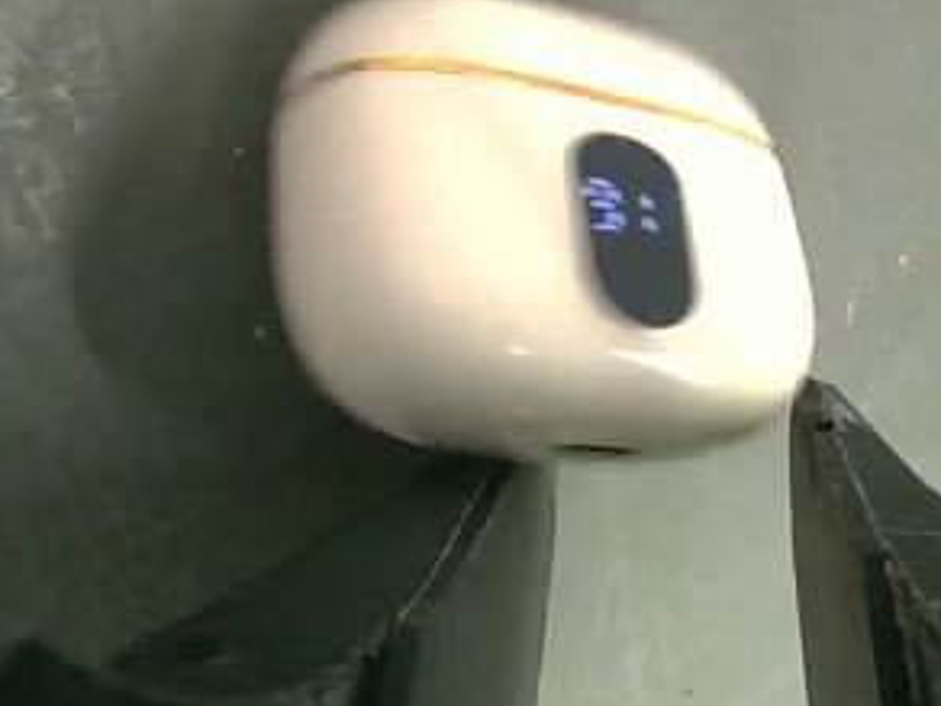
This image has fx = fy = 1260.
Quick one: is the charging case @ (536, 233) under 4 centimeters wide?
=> no
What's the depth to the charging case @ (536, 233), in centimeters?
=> 10.6 centimeters
